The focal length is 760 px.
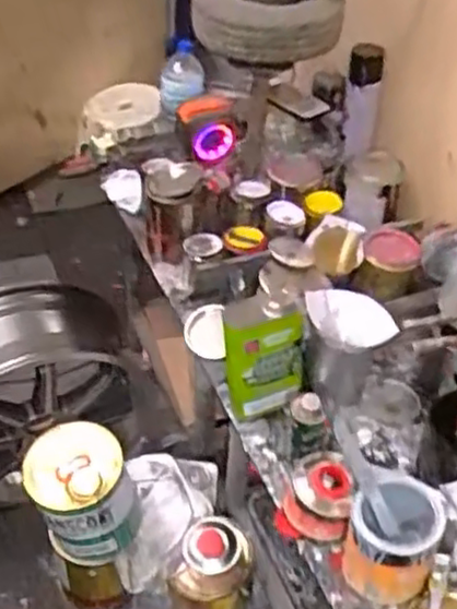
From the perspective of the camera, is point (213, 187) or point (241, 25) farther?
point (213, 187)

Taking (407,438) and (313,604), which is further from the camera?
(313,604)

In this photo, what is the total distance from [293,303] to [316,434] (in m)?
0.182

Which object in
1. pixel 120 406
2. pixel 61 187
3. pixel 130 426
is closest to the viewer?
pixel 120 406

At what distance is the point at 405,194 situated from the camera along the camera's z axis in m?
1.486

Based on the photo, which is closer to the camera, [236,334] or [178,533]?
[236,334]

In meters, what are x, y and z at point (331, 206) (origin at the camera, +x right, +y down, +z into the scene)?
(0.181, -0.169, 1.365)

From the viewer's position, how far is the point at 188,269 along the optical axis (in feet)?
4.262

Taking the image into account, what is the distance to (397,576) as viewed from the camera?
3.126ft

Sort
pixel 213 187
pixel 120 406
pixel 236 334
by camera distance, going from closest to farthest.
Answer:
pixel 236 334, pixel 213 187, pixel 120 406

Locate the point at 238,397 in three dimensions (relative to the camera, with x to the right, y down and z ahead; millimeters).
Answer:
(15, 137, 1107)

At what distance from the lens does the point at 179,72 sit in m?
1.436

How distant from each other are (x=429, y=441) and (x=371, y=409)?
0.102 m

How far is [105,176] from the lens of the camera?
1.577 metres

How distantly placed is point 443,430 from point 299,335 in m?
0.232

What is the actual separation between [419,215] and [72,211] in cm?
112.4

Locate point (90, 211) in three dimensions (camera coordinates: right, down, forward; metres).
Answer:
(-0.397, -0.264, 2.220)

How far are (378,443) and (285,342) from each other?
0.707 feet

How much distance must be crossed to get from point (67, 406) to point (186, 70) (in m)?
0.659

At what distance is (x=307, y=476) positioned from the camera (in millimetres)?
995

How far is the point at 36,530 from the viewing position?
5.035ft

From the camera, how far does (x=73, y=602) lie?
1.415 m

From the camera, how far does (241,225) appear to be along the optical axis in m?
1.358
